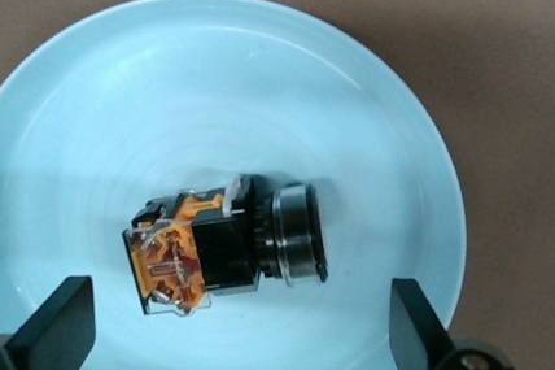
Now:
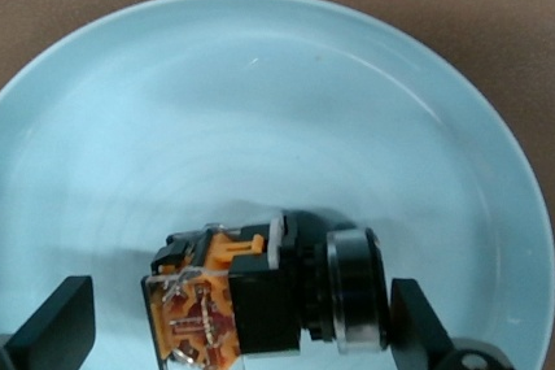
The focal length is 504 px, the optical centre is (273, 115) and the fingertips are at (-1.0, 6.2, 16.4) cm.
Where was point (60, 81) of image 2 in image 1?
[49, 76]
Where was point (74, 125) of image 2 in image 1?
[64, 112]
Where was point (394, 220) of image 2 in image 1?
[335, 178]
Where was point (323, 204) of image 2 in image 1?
[274, 168]
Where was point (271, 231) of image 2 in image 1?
[227, 188]
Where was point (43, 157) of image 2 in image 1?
[40, 141]
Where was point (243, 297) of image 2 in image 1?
[205, 243]
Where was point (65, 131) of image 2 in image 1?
[57, 118]
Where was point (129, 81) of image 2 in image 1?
[107, 73]
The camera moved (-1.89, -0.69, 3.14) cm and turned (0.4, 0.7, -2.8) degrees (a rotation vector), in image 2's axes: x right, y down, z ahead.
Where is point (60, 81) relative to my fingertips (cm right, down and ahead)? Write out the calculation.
In image 1: (49, 76)
Lens distortion: small
With the camera's turn undone = (49, 76) rotated by (-0.4, -0.7, 2.8) degrees = (44, 68)
Parallax in x = 44 - 60 = -16 px
Pixels from centre = 44 - 273 = -229 px
Depth = (focal length * move right - pixels from centre * move ahead) / parallax = (504 * (-1.89) - (-229) * 3.14) / (-16) = (-952.56 - (-719.06)) / (-16) = -233.5 / (-16) = 14.6 cm
Right of the camera = (x - centre x) * depth / focal length = (60 - 273) * 14.6 / 504 = -6.2 cm
Down from the camera = (y - centre y) * depth / focal length = (81 - 115) * 14.6 / 504 = -1.0 cm
Offset = (right, down, depth) - fingertips = (-6.2, -1.0, 14.6) - (-1.0, 6.2, 16.4) = (-5.2, -7.2, -1.8) cm
Between the fingers? no
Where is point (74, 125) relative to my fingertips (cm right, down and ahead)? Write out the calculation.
In image 1: (64, 112)
Lens distortion: small
With the camera's turn undone = (64, 112) rotated by (-0.4, -0.7, 2.8) degrees = (57, 105)
Parallax in y = 105 - 125 = -20 px
Pixels from centre = 105 - 115 = -10 px
Depth = (focal length * move down - pixels from centre * move ahead) / parallax = (504 * (-0.69) - (-10) * 3.14) / (-20) = (-347.76 - (-31.4)) / (-20) = -316.36 / (-20) = 15.8 cm
Right of the camera = (x - centre x) * depth / focal length = (74 - 273) * 15.8 / 504 = -6.2 cm
Down from the camera = (y - centre y) * depth / focal length = (125 - 115) * 15.8 / 504 = 0.3 cm
Offset = (right, down, depth) - fingertips = (-6.2, 0.3, 15.8) - (-1.0, 6.2, 16.4) = (-5.2, -5.9, -0.6) cm
Between the fingers? no
